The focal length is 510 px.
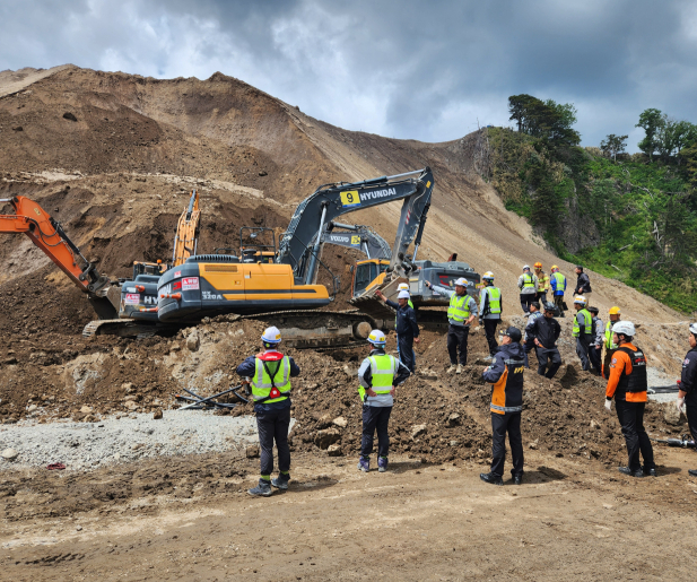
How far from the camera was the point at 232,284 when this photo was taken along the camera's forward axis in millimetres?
10735

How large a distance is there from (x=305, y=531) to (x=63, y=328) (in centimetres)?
1562

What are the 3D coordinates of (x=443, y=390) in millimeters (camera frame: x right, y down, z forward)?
(1635, 1714, 8742)

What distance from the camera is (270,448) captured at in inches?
209

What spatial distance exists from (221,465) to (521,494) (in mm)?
3468

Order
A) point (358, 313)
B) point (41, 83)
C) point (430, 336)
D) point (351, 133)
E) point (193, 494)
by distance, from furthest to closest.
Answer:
point (351, 133), point (41, 83), point (430, 336), point (358, 313), point (193, 494)

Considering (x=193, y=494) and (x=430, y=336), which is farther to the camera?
(x=430, y=336)

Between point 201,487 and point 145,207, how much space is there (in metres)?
18.4

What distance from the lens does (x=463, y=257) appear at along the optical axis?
27474 millimetres

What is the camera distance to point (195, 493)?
204 inches

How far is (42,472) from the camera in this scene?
5.93 m

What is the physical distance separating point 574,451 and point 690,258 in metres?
35.4

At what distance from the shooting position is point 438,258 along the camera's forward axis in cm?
2548

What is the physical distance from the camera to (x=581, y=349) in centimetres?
1047

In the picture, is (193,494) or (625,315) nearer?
(193,494)

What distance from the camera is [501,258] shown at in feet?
96.6

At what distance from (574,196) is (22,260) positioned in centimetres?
3723

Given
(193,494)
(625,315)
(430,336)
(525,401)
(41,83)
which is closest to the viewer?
(193,494)

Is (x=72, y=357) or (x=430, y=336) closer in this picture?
(x=72, y=357)

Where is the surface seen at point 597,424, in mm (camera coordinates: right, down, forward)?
(3752, 2013, 7661)

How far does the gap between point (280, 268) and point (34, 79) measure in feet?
116

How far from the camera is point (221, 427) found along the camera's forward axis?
24.3ft

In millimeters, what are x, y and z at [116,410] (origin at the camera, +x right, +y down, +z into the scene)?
(-3829, 1980, 8362)
